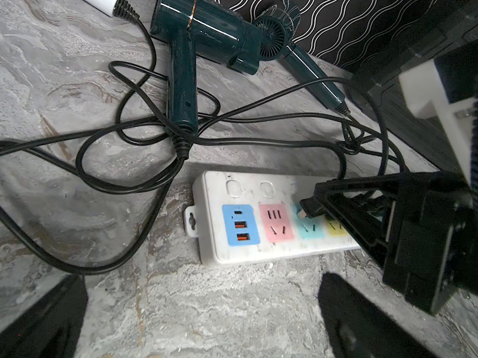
How far sideways must you move the gripper to be aligned with the white power strip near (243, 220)? Tell me briefly. Answer: It comes to 0.035m right.
What's the remaining forward stroke to the white power strip? Tell me briefly. Answer: About 0.111m, forward only.
